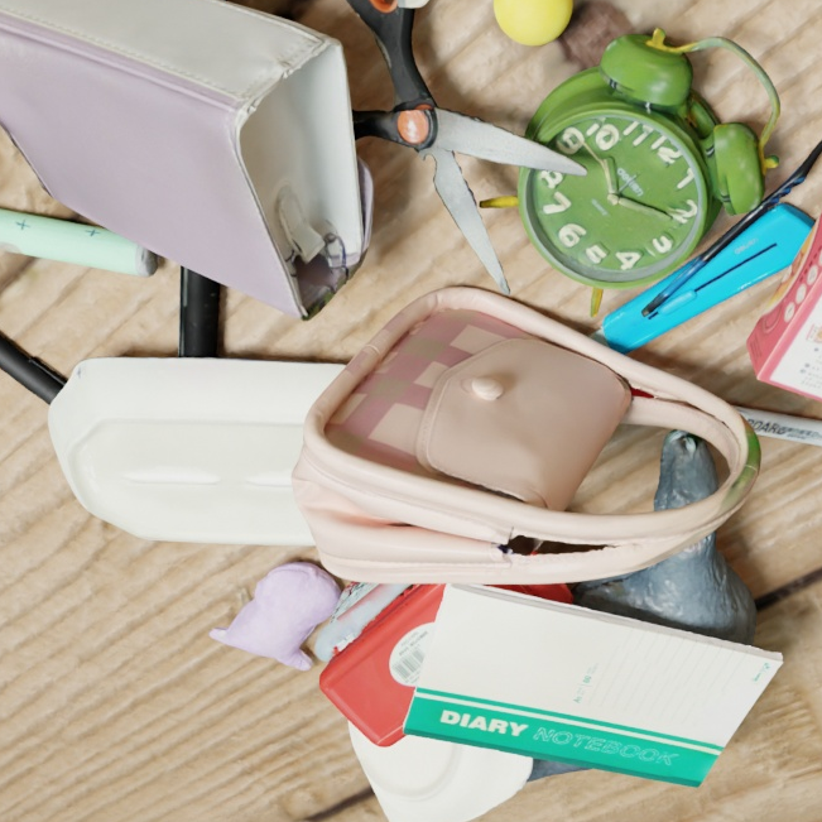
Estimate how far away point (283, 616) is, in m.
0.858
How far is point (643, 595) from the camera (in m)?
0.738
